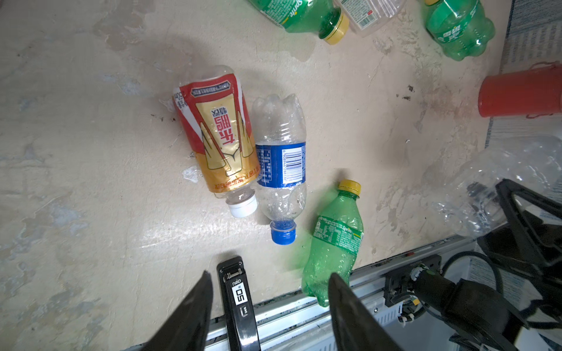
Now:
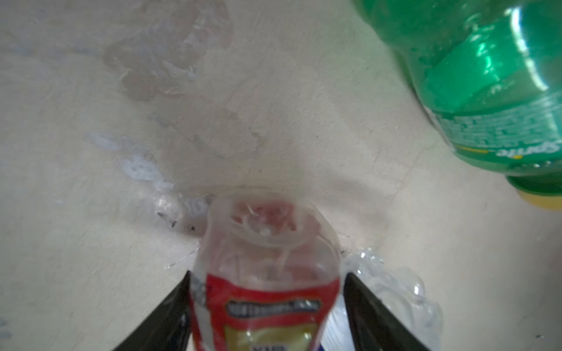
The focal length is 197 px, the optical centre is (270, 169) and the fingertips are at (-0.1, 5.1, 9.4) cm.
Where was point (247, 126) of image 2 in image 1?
[181, 50]
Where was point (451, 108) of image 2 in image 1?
[265, 3]
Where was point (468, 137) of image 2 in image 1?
[278, 14]
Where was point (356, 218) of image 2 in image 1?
[262, 90]
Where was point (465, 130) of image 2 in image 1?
[275, 11]
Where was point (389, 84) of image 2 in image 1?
[244, 9]
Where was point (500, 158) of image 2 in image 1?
[293, 18]
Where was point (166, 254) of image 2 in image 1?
[164, 140]
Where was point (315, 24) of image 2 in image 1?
out of view
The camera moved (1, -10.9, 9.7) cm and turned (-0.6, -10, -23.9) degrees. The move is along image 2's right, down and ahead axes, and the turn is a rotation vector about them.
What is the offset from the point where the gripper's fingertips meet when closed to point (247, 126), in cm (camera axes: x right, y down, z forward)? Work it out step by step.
Match in image 1: (181, 50)
Lens distortion: small, but non-square pixels can throw off triangulation
Depth ≈ 10.3 cm
Right of the camera = (x - centre x) * depth / focal length = (247 - 270) * 10.3 / 197 = -1.2 cm
Down from the camera = (y - centre y) * depth / focal length = (126 - 169) * 10.3 / 197 = -2.2 cm
Offset = (right, down, depth) - fingertips = (-1.2, -2.2, 10.3) - (-0.1, 5.1, 9.4) = (-1.1, -7.3, 0.9) cm
Between the fingers? no
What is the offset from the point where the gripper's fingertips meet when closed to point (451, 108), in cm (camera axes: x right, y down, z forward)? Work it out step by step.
Match in image 1: (265, 3)
Lens distortion: small, but non-square pixels can throw off triangulation
Depth ≈ 8.3 cm
Right of the camera = (x - centre x) * depth / focal length = (451 - 270) * 8.3 / 197 = 7.6 cm
Down from the camera = (y - centre y) * depth / focal length = (108 - 169) * 8.3 / 197 = -2.6 cm
Offset = (right, down, depth) - fingertips = (7.6, -2.6, 8.3) - (-0.1, 5.1, 9.4) = (7.7, -7.7, -1.1) cm
Between the fingers? no
